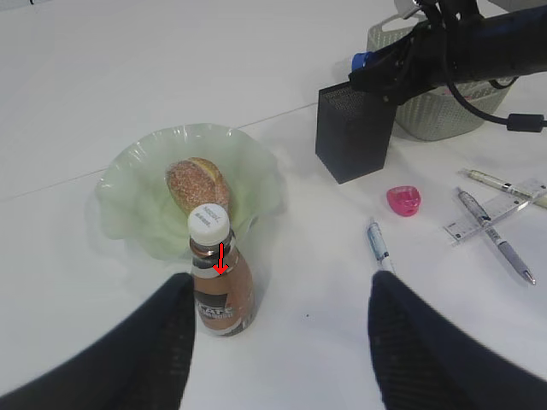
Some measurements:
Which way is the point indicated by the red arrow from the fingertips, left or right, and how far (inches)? Approximately 2.0 in left.
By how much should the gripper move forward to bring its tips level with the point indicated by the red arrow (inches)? The point indicated by the red arrow is 8.1 in ahead.
